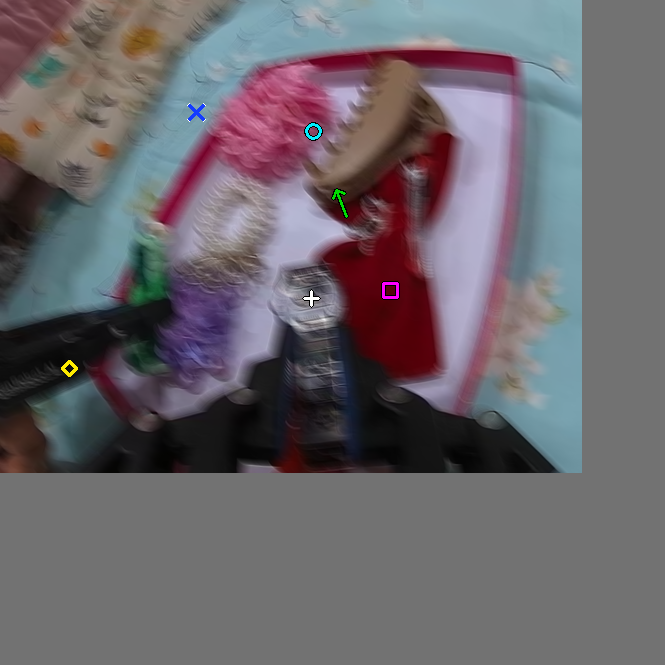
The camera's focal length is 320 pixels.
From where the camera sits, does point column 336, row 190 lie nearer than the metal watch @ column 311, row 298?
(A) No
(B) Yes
(A)
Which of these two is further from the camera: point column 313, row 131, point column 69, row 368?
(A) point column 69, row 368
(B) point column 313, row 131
(B)
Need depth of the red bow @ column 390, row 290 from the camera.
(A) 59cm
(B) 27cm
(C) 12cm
(C)
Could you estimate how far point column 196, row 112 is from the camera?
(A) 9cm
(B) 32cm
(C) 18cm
(B)
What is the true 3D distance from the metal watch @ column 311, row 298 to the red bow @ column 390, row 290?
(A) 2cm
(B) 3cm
(B)
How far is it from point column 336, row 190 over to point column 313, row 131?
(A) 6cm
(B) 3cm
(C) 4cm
(A)
